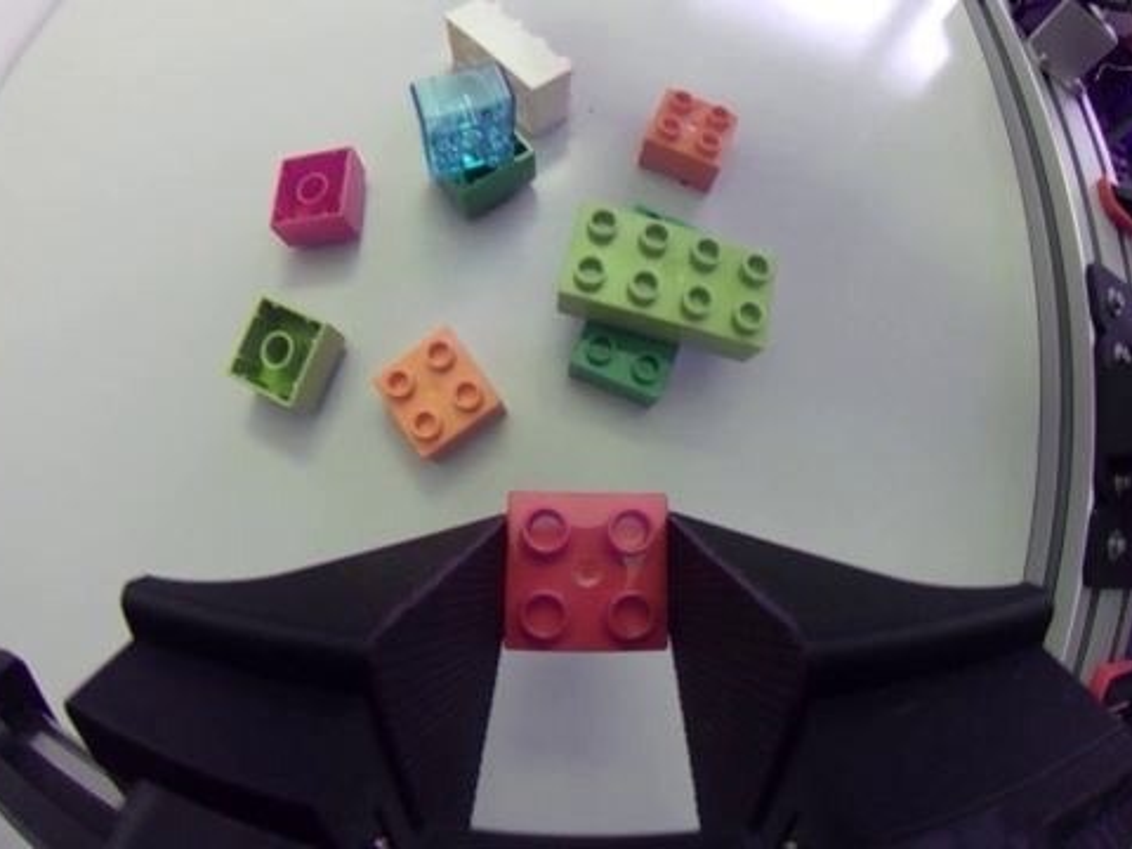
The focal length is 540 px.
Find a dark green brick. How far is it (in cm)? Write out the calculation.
Pixel: (626, 362)
Opposite edges: (573, 346), (669, 378)
Span in the image = sqrt((669 - 573)**2 + (378 - 346)**2) = 101 px
True span ~ 3.2 cm
Distance = focal length * true span / span in the image = 540 * 3.2 / 101 = 17.1 cm
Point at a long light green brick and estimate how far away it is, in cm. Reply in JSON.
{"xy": [668, 281], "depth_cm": 15.3}
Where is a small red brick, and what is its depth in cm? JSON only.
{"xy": [588, 567], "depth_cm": 9.0}
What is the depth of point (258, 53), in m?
0.21
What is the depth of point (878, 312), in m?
0.20
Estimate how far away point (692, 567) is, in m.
0.07
